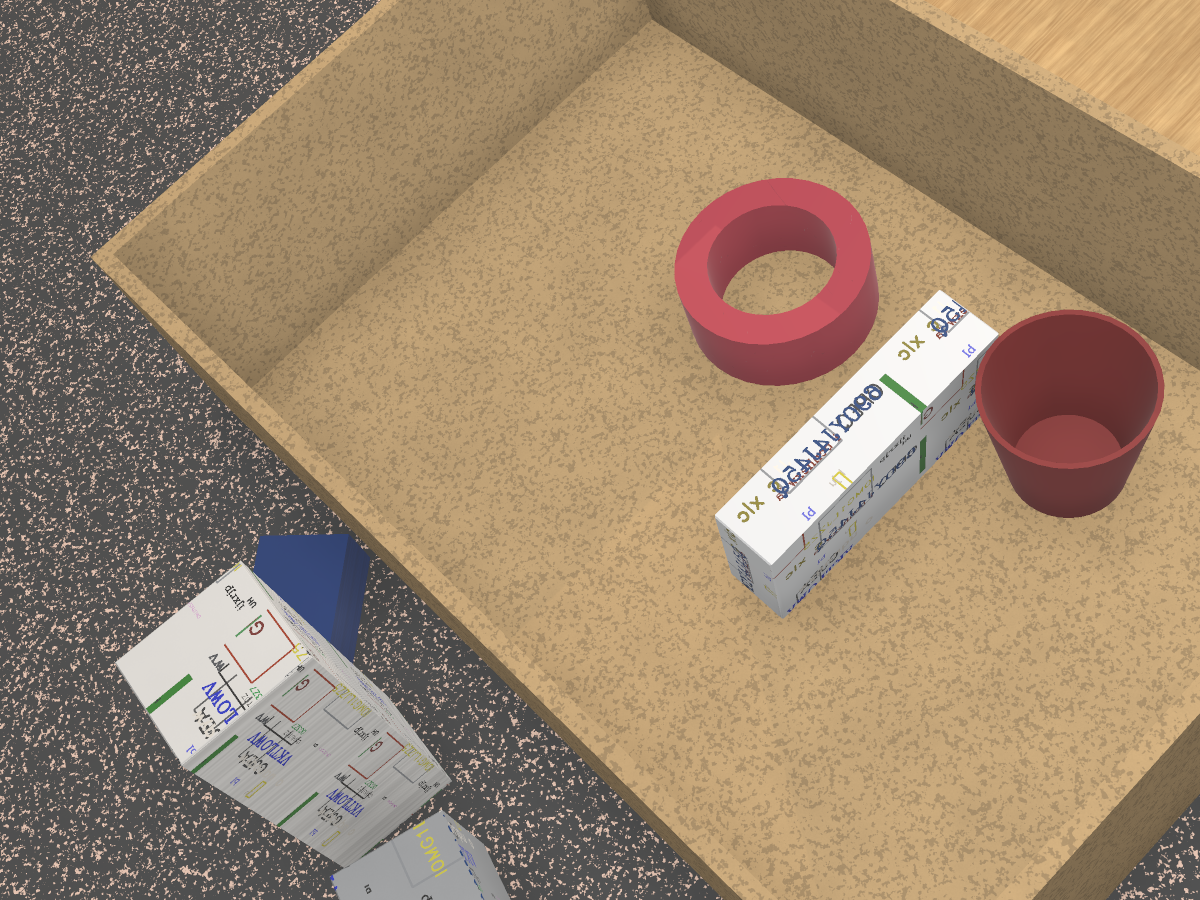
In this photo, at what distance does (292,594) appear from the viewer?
0.945 m

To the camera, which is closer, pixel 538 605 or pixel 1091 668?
pixel 1091 668

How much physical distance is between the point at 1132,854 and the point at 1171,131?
1.302m

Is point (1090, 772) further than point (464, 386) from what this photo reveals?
No

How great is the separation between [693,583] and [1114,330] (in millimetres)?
265

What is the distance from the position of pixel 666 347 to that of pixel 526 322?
9.5cm

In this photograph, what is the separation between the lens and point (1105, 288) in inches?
36.17

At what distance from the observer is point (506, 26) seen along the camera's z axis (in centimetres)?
102.8

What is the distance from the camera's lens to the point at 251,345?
1.038 meters

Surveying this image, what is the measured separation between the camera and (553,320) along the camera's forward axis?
1.028 metres

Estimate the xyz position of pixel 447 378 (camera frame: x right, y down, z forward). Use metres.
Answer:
(-0.096, -0.045, 1.027)

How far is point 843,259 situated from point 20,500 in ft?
1.814

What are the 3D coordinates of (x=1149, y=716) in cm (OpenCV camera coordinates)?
(27.8, 13.5, 82.7)

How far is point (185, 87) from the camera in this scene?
120.8 cm

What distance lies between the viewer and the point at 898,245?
0.992 metres

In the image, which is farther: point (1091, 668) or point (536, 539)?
point (536, 539)

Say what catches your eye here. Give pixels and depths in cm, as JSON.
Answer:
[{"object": "cup", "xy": [1069, 407], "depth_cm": 90.4}, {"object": "box", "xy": [281, 719], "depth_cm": 75.3}]

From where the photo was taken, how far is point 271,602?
0.754m
